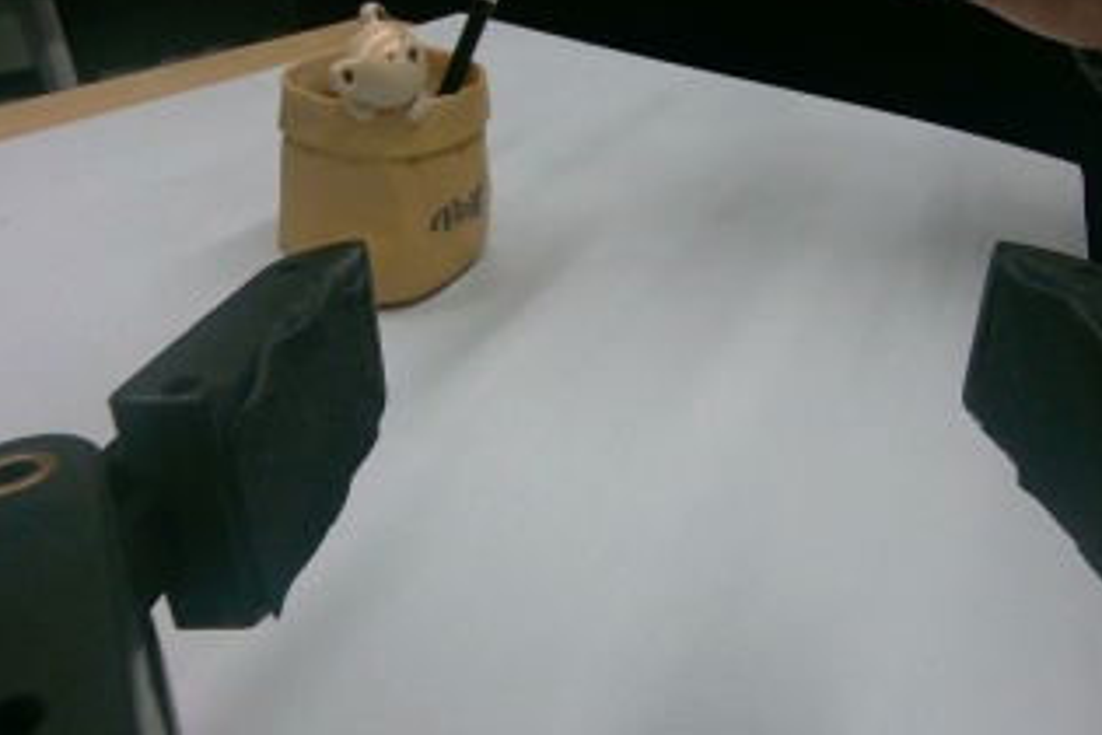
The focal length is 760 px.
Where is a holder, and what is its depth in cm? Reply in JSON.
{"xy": [386, 173], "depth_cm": 26.0}
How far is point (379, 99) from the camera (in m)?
0.240
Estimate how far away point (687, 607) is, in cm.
19.4
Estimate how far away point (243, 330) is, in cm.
7.5
